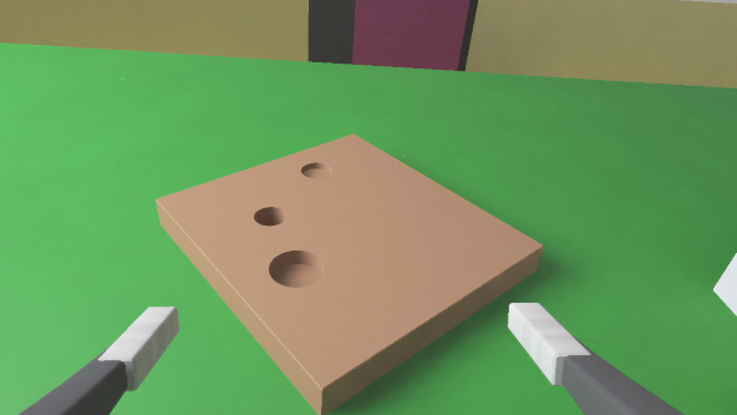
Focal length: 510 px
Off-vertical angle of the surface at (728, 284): 0 degrees
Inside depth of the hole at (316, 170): 0.4 centimetres
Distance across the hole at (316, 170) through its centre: 2.0 centimetres
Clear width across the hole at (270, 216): 1.8 centimetres
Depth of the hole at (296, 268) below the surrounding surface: 0.9 centimetres
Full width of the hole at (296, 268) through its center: 2.7 centimetres
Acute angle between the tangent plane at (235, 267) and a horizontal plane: 0 degrees
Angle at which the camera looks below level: 34 degrees
